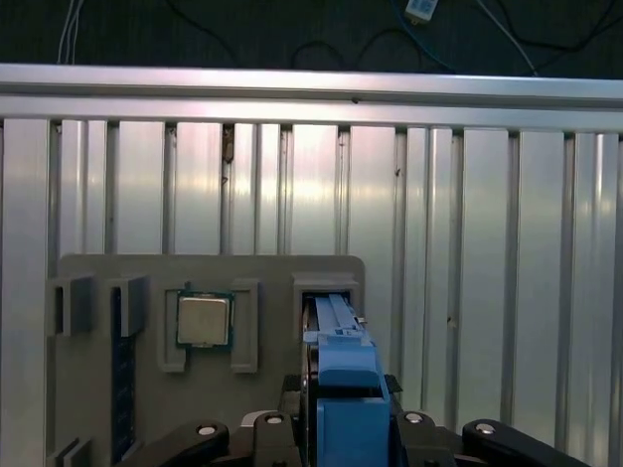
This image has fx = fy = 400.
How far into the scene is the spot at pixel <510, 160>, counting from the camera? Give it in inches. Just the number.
11.0
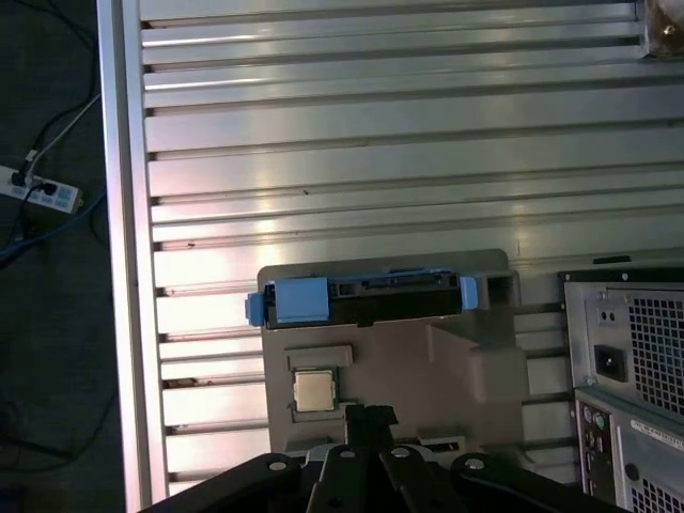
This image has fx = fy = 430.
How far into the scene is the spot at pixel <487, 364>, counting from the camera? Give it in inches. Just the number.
8.9
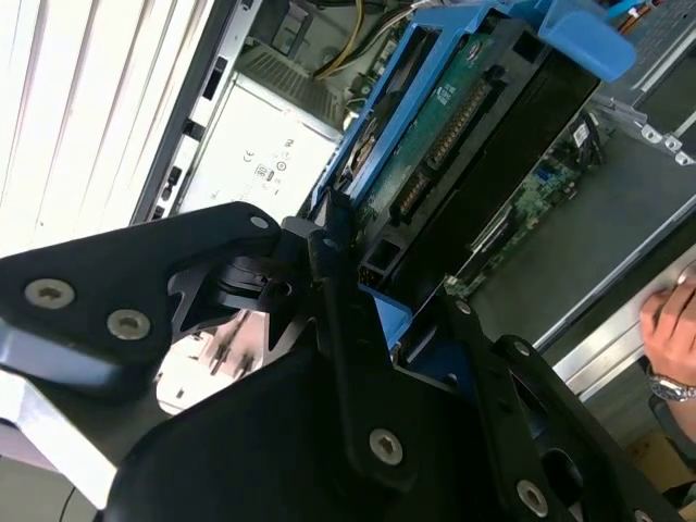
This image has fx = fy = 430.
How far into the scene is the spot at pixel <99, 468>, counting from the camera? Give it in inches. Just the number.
2.4
